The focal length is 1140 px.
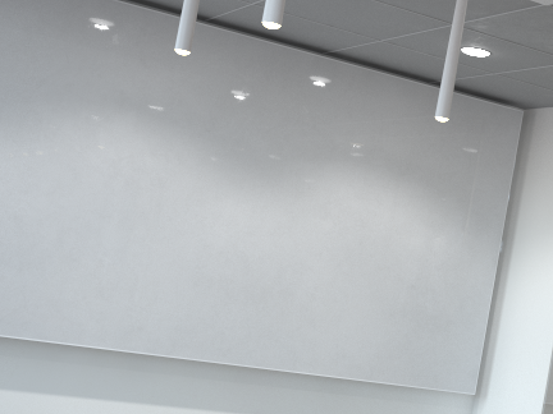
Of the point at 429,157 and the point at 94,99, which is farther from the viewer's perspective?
the point at 429,157

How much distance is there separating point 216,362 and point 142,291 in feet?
2.61

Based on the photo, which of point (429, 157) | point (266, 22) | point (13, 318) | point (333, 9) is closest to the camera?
point (266, 22)

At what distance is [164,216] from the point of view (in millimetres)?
8414

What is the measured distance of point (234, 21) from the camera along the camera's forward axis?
27.8 ft

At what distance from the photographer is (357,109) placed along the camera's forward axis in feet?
29.5

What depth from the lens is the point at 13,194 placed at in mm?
7997

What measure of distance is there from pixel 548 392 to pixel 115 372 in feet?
11.0

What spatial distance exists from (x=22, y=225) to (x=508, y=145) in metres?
4.08

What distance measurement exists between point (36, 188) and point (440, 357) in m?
3.56

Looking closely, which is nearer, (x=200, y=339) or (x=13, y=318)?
(x=13, y=318)

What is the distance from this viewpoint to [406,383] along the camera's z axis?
9.23 metres

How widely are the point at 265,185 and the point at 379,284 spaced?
1.27 meters

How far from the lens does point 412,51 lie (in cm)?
834

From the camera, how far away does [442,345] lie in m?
9.36

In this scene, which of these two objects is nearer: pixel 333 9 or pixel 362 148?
pixel 333 9

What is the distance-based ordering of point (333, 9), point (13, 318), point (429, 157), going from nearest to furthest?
point (333, 9), point (13, 318), point (429, 157)

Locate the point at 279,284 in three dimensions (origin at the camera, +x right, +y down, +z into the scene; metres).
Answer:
(0.03, 0.60, 8.78)

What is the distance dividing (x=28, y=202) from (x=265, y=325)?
6.55 ft

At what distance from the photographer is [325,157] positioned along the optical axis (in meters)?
8.91

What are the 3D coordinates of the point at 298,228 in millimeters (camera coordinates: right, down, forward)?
(176, 164, 8825)

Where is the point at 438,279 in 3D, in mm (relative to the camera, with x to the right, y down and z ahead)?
(1341, 599, 9323)

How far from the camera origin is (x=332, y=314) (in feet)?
29.4
